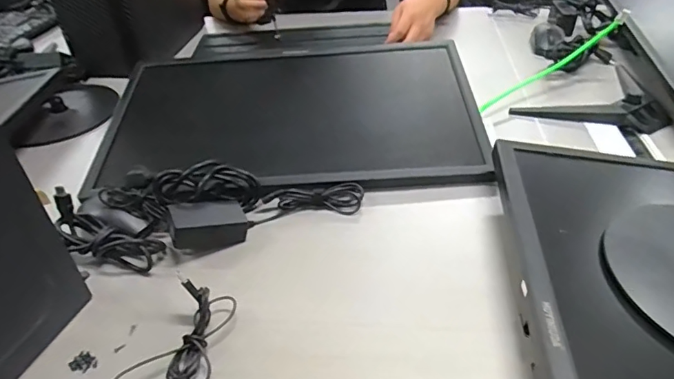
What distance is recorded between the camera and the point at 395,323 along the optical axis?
0.505 metres

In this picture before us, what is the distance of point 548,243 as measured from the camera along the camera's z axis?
488 mm

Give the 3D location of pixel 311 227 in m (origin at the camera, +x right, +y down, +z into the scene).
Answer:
(-0.032, 0.047, 0.623)

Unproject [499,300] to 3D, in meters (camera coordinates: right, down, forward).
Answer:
(0.167, 0.114, 0.517)

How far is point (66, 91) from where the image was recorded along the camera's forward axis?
90.0 centimetres

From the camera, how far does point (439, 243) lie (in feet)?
1.937

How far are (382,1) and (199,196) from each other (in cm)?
111.8

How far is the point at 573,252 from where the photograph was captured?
48.0 centimetres

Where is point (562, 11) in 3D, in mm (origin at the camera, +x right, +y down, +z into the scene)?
(467, -368, 1039)

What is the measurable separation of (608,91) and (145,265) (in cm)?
80.3

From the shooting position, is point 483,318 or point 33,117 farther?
point 33,117

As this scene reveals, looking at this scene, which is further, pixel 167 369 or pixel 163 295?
pixel 163 295

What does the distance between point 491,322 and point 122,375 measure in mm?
350

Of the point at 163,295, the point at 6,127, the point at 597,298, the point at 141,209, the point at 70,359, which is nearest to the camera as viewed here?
the point at 597,298

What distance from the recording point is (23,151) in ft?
2.540

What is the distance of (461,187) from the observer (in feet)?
2.152

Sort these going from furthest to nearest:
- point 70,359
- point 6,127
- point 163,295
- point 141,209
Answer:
point 6,127
point 141,209
point 163,295
point 70,359

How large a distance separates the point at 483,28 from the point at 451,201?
609 millimetres

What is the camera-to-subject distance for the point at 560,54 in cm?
87.5

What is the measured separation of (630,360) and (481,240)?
0.214m

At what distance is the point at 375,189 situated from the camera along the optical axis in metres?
0.664

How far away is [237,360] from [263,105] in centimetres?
45.0

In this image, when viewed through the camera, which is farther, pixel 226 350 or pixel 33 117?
pixel 33 117
